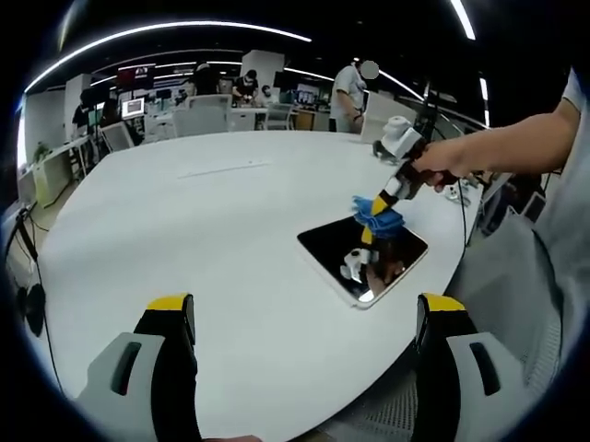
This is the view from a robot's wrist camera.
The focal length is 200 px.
The distance from the camera to pixel (182,236) is 294 mm.
The distance from the camera to pixel (312,262) is 288 mm.
The distance from the camera to pixel (377,213) is 370 mm.
The distance from the camera to pixel (369,122) is 1145 mm.
The distance from the camera to pixel (395,200) is 344 mm.
The distance from the camera to pixel (174,291) is 206 mm.
